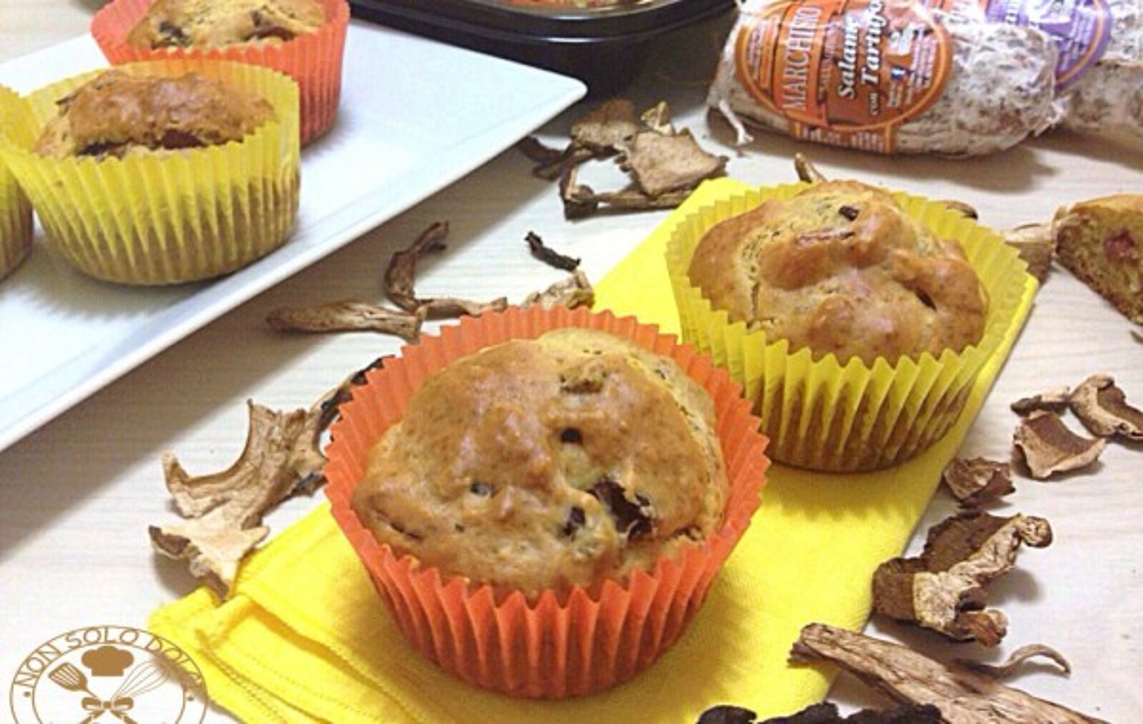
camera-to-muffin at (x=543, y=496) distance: 27.7 cm
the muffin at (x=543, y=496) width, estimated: 7.0 cm
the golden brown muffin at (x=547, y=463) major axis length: 5.9 cm
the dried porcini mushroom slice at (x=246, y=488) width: 2.2 cm
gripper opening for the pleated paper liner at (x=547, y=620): 6.4 cm
